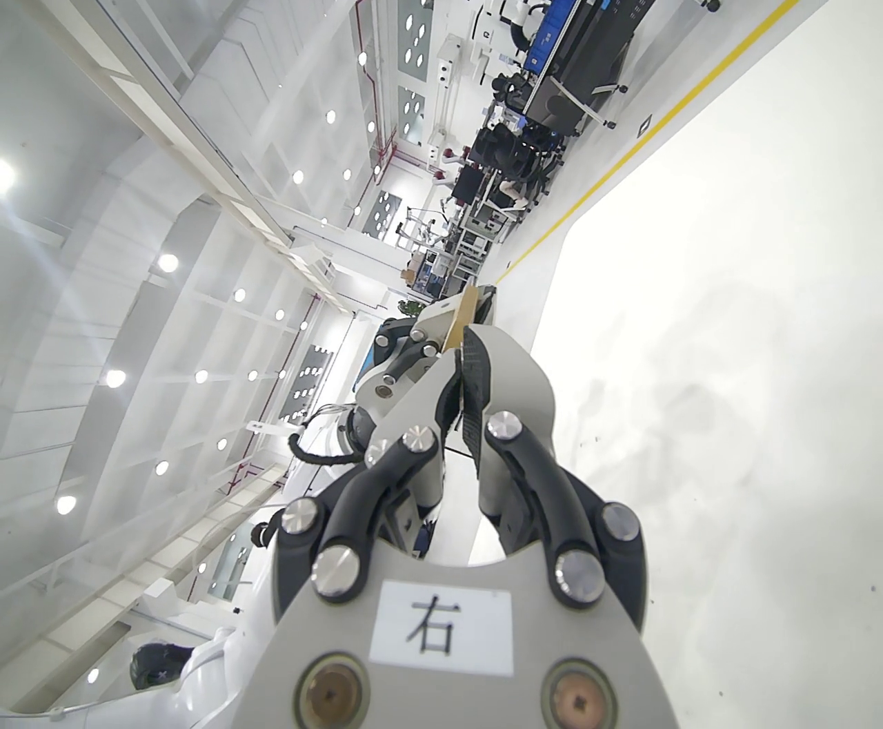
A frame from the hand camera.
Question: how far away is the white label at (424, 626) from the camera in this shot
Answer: 5.5 cm.

